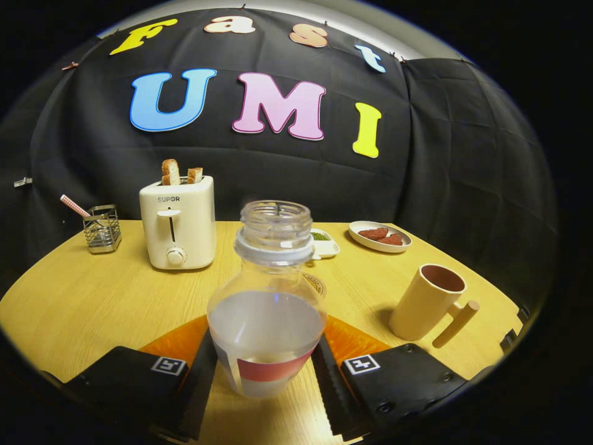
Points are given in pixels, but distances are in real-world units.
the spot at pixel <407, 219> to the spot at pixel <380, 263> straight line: 0.780 m.
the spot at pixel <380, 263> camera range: 0.439 m.
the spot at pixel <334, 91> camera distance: 0.677 m.
